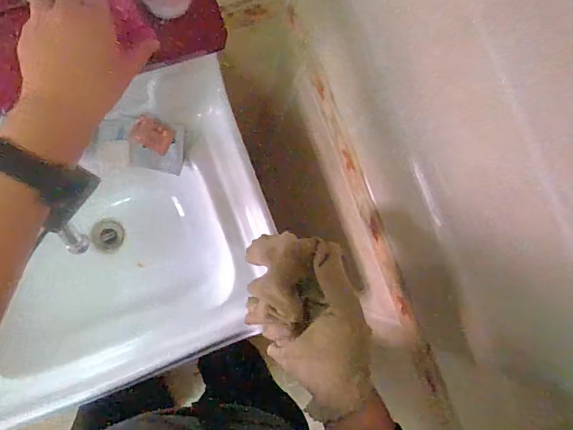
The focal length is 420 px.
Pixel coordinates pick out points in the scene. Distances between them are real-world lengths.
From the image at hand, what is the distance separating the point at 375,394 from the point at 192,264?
1.407 feet

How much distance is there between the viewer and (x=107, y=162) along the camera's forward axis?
735 mm

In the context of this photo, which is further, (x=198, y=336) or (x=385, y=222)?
(x=198, y=336)

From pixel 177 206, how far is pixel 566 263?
0.60 m

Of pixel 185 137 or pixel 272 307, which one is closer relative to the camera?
pixel 272 307

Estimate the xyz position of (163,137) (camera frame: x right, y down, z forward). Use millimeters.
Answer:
(-222, -139, 742)

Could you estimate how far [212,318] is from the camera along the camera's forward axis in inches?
28.67

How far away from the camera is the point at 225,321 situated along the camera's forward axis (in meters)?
0.72

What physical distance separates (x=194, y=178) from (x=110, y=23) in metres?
0.36

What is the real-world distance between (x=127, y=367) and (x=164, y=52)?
0.54m

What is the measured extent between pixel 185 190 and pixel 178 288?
18.1 centimetres

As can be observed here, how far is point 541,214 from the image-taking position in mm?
365

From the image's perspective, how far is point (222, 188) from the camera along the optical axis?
0.74 meters

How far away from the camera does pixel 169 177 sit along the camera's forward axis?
75.6cm

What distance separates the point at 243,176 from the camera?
2.371 feet

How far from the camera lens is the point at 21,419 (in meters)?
0.61

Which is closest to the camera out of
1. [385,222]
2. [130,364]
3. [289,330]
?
[289,330]

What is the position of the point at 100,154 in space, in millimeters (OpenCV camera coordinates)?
(-333, -109, 731)

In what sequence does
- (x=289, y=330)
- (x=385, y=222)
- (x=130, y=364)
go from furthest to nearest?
(x=130, y=364)
(x=385, y=222)
(x=289, y=330)

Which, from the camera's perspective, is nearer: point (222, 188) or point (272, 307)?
point (272, 307)

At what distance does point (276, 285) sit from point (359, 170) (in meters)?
0.24

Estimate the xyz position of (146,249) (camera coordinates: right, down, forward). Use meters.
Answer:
(-0.262, 0.065, 0.769)

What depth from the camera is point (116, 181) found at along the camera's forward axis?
749 millimetres
